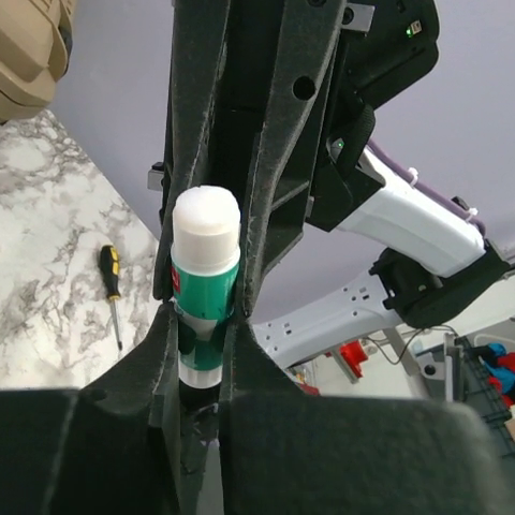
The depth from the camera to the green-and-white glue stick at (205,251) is 10.9 cm.
